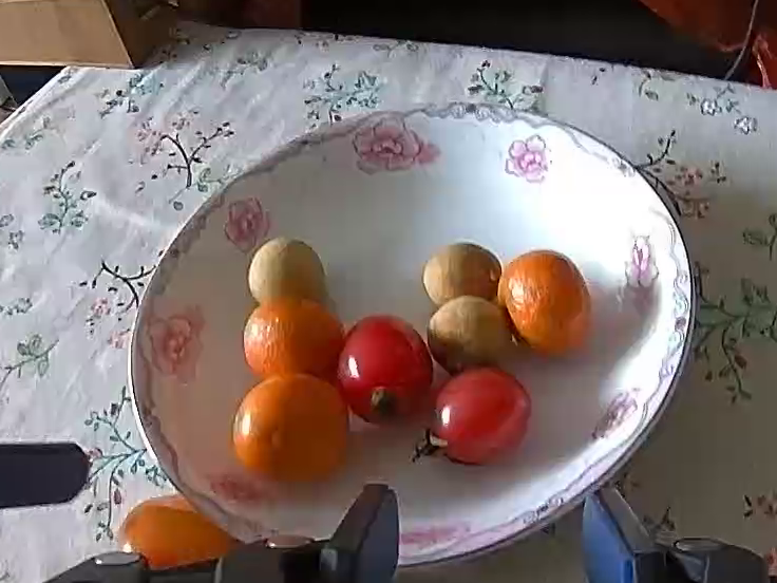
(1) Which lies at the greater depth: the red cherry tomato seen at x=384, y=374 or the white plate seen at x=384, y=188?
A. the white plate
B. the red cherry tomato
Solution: A
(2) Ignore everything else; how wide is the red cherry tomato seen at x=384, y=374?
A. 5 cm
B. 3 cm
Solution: B
